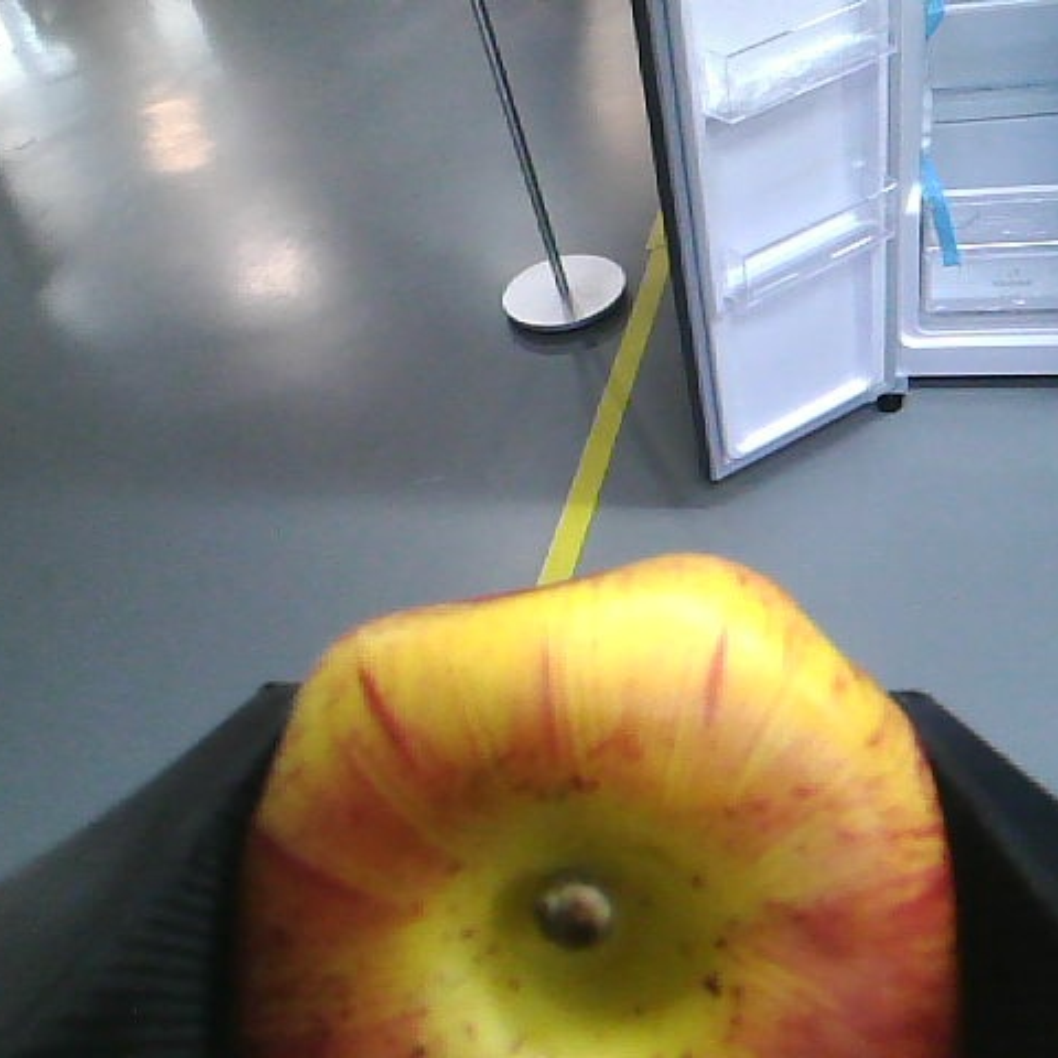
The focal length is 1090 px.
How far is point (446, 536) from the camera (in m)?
1.885
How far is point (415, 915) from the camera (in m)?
0.093
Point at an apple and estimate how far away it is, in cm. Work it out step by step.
Position in the image: (591, 816)
Edges: (258, 806), (937, 806)
Apparent size = 937 - 258 = 679 px
Actual size ≈ 5.9 cm
Distance from the camera = focal length × actual size / apparent size = 1090 × 5.9 / 679 = 9.5 cm
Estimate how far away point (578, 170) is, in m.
2.859
